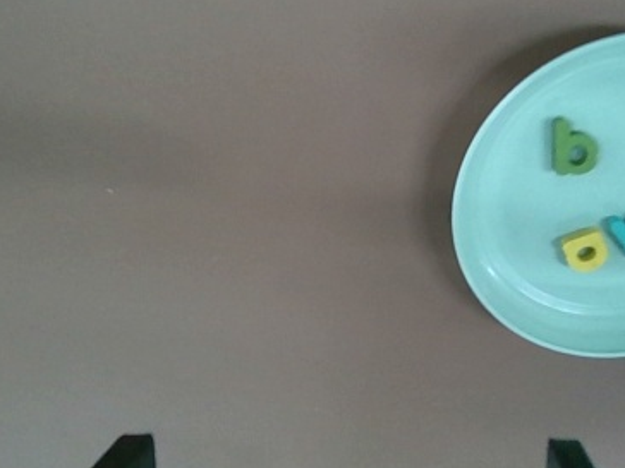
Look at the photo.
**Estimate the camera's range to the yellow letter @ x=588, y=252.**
about 38.3 centimeters

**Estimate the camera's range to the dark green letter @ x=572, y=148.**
about 35.2 centimeters

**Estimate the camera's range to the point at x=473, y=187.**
about 36.1 centimeters

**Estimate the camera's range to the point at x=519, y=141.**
about 35.3 centimeters

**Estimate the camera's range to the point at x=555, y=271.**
about 39.1 centimeters

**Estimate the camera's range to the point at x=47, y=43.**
about 36.9 centimeters

